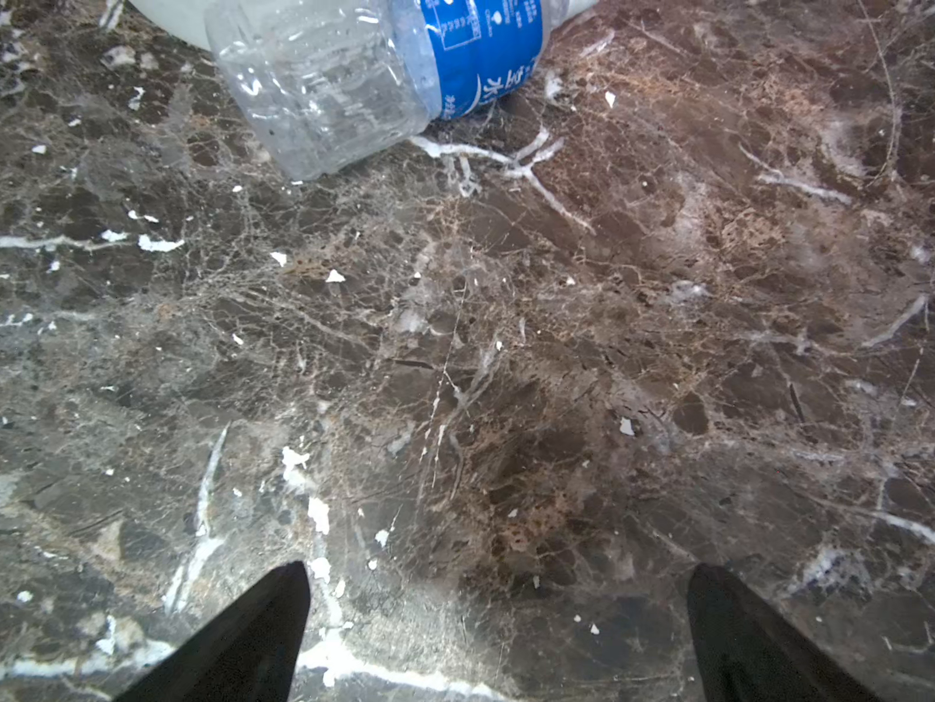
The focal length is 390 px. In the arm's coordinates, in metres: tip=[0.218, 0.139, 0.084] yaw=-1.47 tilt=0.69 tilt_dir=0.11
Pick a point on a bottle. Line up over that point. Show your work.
Bottle: at (342, 74)
Where the gripper would land: (493, 530)
Gap right in the image: about -0.053 m
Gap up in the image: about 0.157 m
Image right, in the arm's axes = (cos(yaw), sin(yaw)) = (cos(-1.47), sin(-1.47)) = (0.101, -0.995)
Image up, in the arm's axes = (-sin(yaw), cos(yaw)) = (0.995, 0.101)
Move = gap right * image right + gap up * image up = -0.053 * (0.101, -0.995) + 0.157 * (0.995, 0.101) = (0.151, 0.069) m
New position = tip + move = (0.218, 0.139) + (0.151, 0.069) = (0.369, 0.208) m
Length of the move = sqrt(0.151^2 + 0.069^2) = 0.166 m
Lined up to begin with (within 0.02 m)? 0.166 >= 0.02, so no
